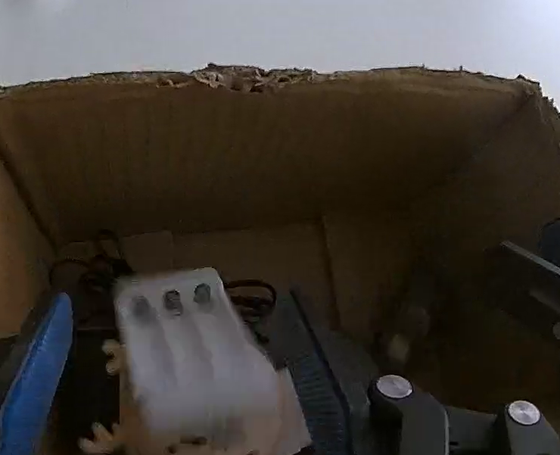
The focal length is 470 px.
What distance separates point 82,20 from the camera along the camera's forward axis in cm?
31.6

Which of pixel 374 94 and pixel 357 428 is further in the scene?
pixel 374 94

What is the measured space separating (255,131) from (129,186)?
62mm

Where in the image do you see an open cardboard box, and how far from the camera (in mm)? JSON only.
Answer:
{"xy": [256, 135], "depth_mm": 171}

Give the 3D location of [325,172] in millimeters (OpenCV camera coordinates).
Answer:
(22, -25, 221)

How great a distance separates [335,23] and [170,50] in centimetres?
15.3

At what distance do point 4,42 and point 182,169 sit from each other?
0.757 feet

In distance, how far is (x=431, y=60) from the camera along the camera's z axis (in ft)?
1.315

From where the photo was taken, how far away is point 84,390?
0.633 feet

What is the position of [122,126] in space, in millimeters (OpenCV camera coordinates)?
(-51, -33, 144)

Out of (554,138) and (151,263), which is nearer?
(554,138)

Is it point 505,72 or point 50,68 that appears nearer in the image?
point 50,68

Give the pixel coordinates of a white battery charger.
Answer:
(191, 355)

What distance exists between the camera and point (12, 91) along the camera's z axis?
115 mm

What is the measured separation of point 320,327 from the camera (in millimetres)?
105

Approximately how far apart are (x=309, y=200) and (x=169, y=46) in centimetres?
17.4

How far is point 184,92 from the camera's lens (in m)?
0.135

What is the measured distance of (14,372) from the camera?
0.076 metres

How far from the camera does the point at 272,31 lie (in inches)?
14.21
